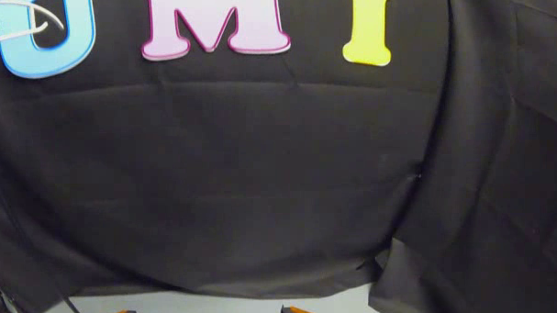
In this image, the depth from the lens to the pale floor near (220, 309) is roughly 938 millimeters.
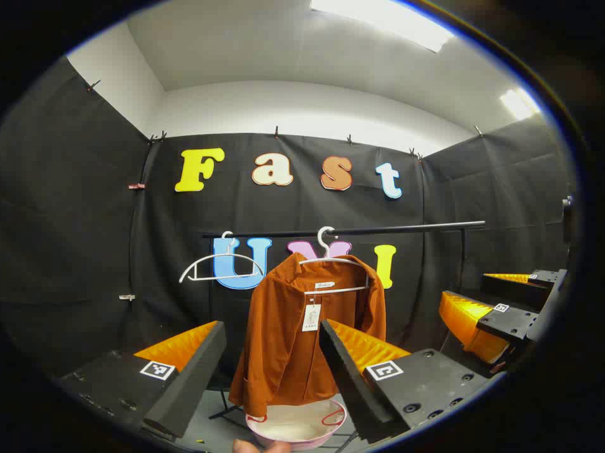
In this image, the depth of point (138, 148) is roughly 872 millimeters.
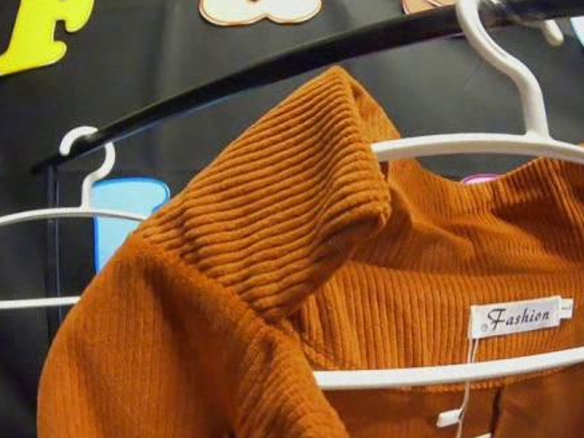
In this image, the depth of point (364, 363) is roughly 161 millimeters.
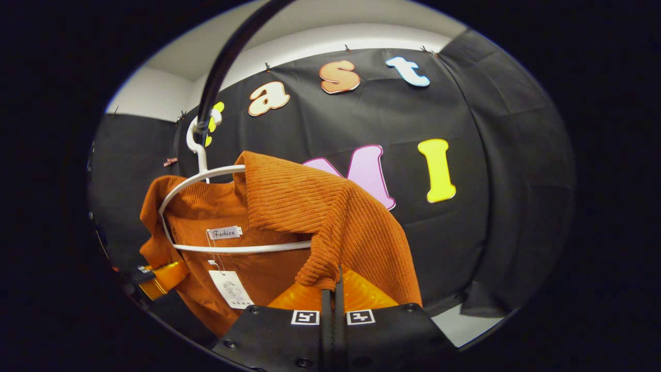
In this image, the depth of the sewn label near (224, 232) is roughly 155 millimeters.
